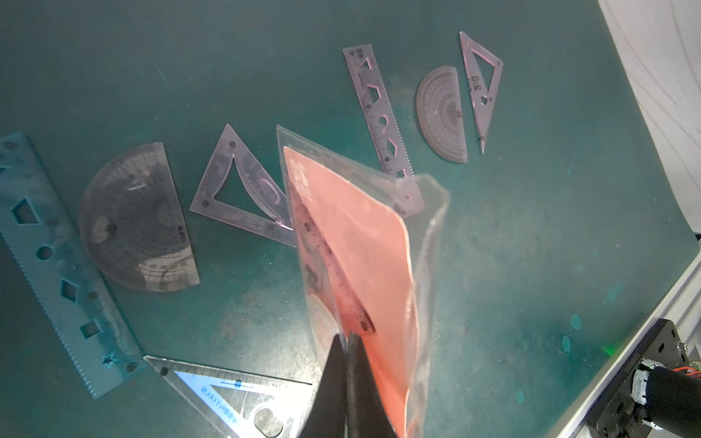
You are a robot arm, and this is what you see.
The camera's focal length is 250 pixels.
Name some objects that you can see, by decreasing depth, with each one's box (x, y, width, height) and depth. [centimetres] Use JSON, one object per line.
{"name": "clear triangle ruler", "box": [460, 31, 43, 123], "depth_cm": 27.6}
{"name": "clear triangle ruler", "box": [190, 124, 106, 123], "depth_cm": 18.6}
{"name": "clear triangle ruler", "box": [144, 356, 169, 82], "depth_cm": 17.2}

